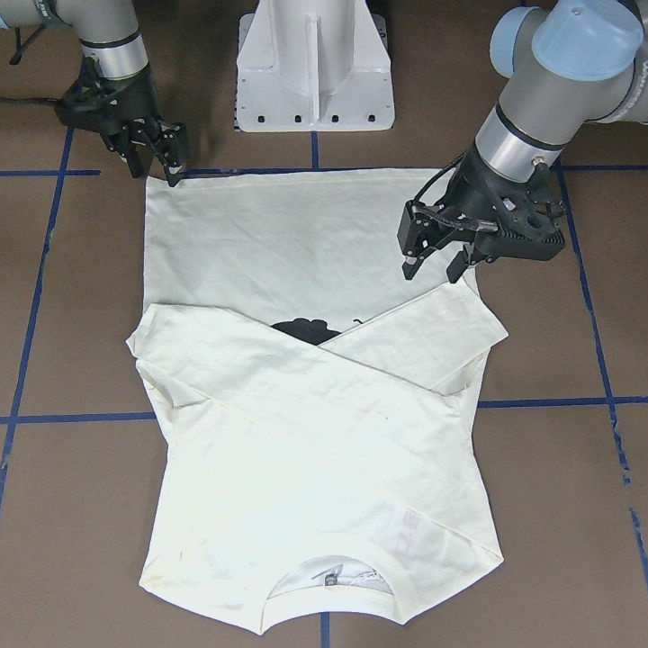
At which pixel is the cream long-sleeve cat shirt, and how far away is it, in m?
(312, 429), 0.816 m
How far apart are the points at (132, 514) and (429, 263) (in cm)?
53.2
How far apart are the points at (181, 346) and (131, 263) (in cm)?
16.5
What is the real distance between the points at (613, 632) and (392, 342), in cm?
44.5
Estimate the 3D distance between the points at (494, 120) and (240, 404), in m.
0.48
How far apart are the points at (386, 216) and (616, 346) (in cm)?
38.9
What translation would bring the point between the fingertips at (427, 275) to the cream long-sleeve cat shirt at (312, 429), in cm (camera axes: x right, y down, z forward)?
-14.3, 19.5, 7.9
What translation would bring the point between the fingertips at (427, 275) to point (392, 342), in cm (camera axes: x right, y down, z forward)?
-3.5, 8.2, 14.0
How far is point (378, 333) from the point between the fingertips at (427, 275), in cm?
16.6
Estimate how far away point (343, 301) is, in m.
0.90
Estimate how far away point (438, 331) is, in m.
0.89
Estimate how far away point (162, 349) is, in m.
0.85
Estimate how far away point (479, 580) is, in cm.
75.1
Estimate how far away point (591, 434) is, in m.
0.84
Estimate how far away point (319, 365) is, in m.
0.85
